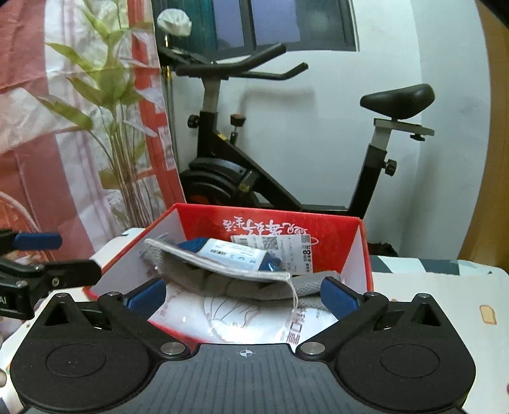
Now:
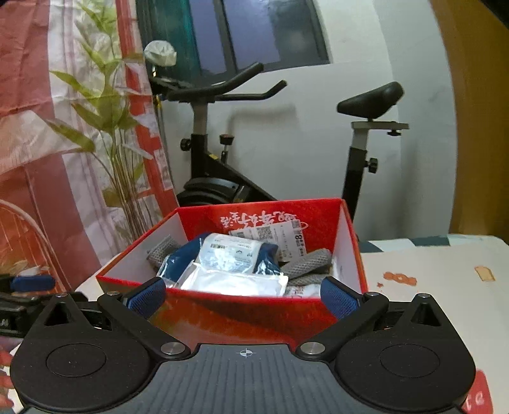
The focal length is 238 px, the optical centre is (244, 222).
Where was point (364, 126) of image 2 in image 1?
[386, 125]
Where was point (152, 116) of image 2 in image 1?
[158, 90]
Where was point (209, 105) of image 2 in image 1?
[222, 82]
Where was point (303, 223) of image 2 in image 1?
[314, 239]
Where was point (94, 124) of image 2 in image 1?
[93, 99]
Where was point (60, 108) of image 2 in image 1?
[55, 83]
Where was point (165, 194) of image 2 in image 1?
[167, 174]
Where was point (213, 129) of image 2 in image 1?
[224, 106]
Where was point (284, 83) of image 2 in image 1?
[305, 66]
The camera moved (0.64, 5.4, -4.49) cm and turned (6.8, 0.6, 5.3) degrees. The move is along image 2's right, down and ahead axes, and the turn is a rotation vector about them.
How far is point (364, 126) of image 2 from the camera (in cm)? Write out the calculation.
Same point in image 1: (386, 125)
Lens distortion: too large to triangulate
Depth by eye: about 65.7 cm
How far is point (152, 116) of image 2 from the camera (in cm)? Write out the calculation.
Same point in image 1: (158, 90)
Lens distortion: too large to triangulate
Depth by eye: about 72.3 cm
